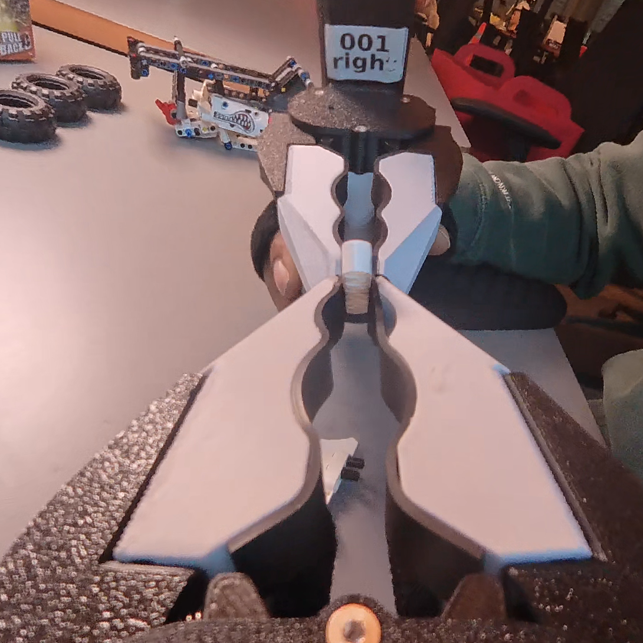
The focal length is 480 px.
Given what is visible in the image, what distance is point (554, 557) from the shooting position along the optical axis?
60mm

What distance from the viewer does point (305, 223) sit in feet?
0.588

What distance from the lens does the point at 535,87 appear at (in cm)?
99.8

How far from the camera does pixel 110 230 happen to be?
347mm

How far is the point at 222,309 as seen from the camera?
1.023ft

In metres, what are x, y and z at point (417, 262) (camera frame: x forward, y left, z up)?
(0.173, -0.037, 0.022)

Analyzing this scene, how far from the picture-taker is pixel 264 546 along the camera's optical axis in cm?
6.6

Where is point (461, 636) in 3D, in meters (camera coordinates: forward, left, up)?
(0.050, -0.016, -0.035)

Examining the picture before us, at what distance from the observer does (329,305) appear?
0.410ft

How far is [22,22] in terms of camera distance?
1.705 feet

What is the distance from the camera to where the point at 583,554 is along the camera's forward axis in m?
0.060

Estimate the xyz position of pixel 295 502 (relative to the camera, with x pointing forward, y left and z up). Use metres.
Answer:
(0.071, 0.003, -0.027)
